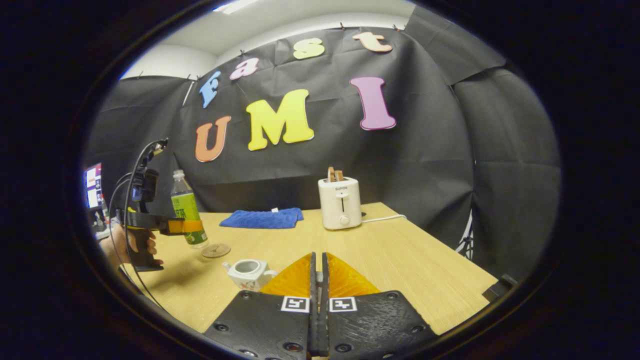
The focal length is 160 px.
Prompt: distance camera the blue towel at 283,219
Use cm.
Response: 64.9cm.

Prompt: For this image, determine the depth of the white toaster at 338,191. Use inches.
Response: 19.3in.

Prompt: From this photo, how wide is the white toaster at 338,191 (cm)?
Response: 12.4cm.

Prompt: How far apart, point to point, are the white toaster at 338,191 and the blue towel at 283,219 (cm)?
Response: 28.5cm.

